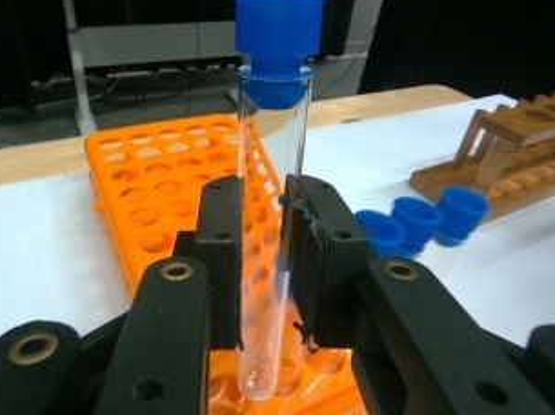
- Where along the depth axis is the test tube at (273, 11), counting from the camera in millimetres?
- About 59 mm
- The blue cap at (464, 206) length in millimetres?
- About 22 mm
- For my lab report, what is the width of the blue cap at (464, 206) in millimetres?
- About 15 mm
- please estimate depth for the orange rack
[millimetres]
- About 279 mm
- How far away from the viewer does the blue cap at (464, 206) sit in millimetres?
- About 142 mm
